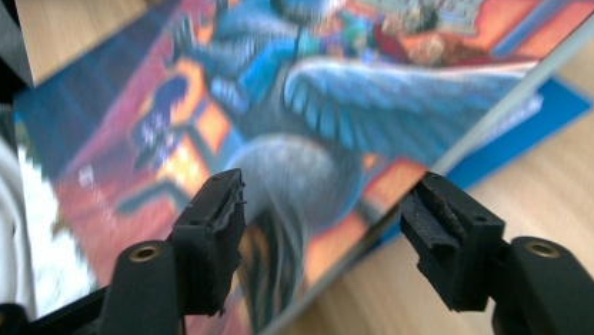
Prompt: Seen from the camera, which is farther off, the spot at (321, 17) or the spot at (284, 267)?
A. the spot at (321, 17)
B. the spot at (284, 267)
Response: A

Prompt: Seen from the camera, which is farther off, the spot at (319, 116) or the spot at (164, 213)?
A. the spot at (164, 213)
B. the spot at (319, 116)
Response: B

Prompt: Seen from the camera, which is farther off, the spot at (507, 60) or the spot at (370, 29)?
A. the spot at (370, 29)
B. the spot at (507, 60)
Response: A

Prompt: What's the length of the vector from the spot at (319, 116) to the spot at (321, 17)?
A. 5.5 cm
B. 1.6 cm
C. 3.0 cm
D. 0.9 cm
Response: A

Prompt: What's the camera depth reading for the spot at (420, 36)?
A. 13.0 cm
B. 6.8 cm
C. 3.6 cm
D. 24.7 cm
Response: A

